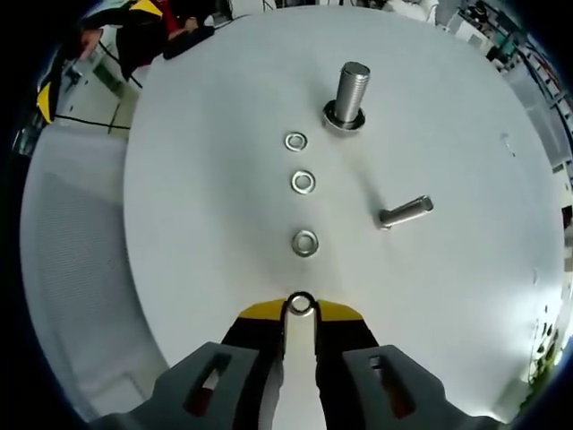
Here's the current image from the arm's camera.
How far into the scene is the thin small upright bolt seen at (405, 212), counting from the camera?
10.1 centimetres
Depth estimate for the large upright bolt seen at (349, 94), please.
10.6 centimetres
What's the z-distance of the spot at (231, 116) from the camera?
16.2 centimetres
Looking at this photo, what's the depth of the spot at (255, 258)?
14.0 centimetres
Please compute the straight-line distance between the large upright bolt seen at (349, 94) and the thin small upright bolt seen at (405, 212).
8.7 centimetres
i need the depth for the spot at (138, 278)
14.3 centimetres
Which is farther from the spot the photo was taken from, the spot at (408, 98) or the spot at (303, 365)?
the spot at (408, 98)
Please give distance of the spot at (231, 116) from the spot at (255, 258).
13.7 centimetres
